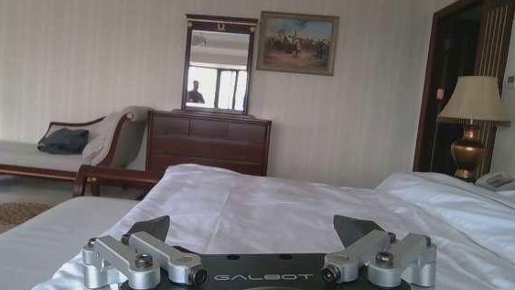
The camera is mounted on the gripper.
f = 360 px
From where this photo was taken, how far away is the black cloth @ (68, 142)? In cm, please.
about 331.1 centimeters
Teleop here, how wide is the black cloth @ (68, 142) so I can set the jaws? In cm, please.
about 24.6 centimeters
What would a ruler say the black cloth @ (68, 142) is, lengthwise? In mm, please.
about 433 millimeters
